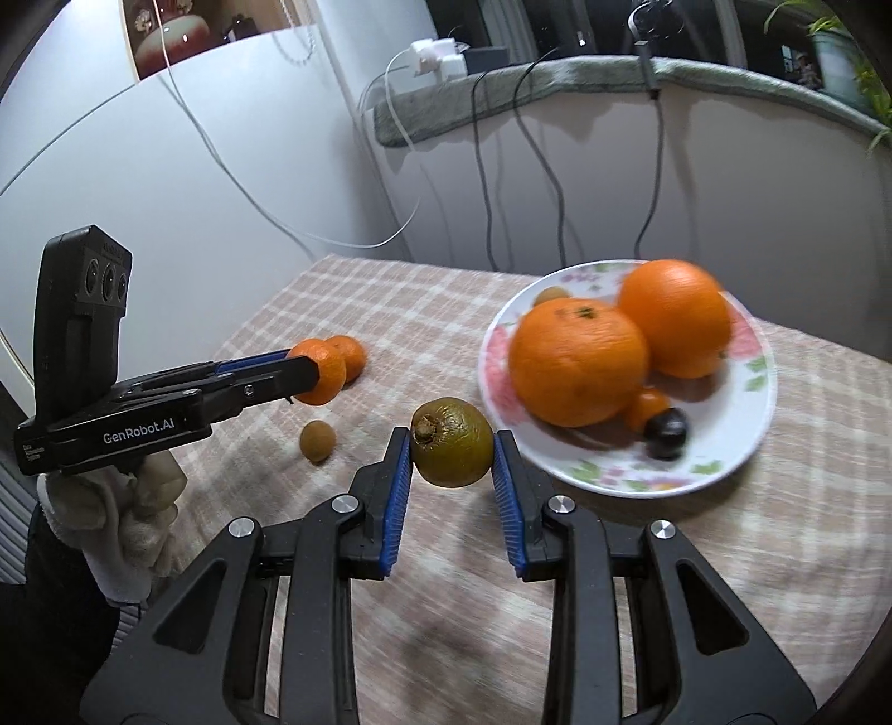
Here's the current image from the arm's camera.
Suppose a lens blur is added that grows stronger with distance from the camera. Which of the small brown round fruit at pixel 318,442 or the brown-green kiwi-like fruit at pixel 452,442 would be more blurred?
a. the brown-green kiwi-like fruit
b. the small brown round fruit
b. the small brown round fruit
If someone pokes the right side of the brown-green kiwi-like fruit at pixel 452,442 from the camera's perspective, does it slide closer or farther with respect to the small brown round fruit at pixel 318,442?
a. closer
b. farther
a. closer
If the image were rotated 90 degrees counterclockwise, would the brown-green kiwi-like fruit at pixel 452,442 be below or above the small brown round fruit at pixel 318,442?
a. below
b. above
b. above
If a cord tied at the lens exactly reached the brown-green kiwi-like fruit at pixel 452,442, would it be too short for the small brown round fruit at pixel 318,442?
a. no
b. yes
b. yes
